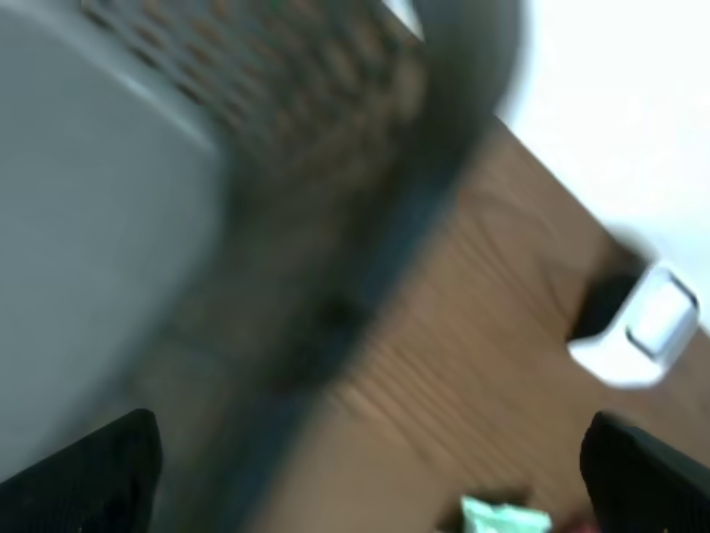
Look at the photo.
the surface at (400,404) z-depth	43.9 centimetres
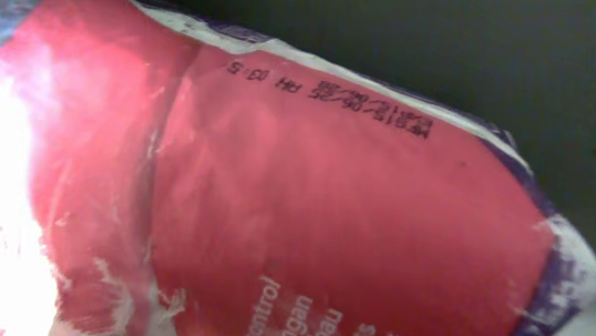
the surface at (551,46) z-depth	7.1 centimetres
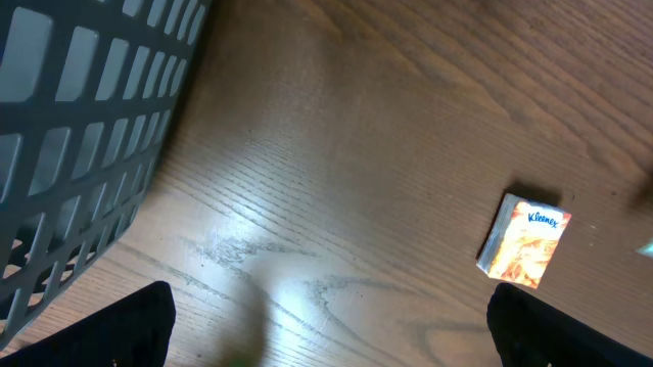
the surface at (187,150) z-depth	28.7 centimetres
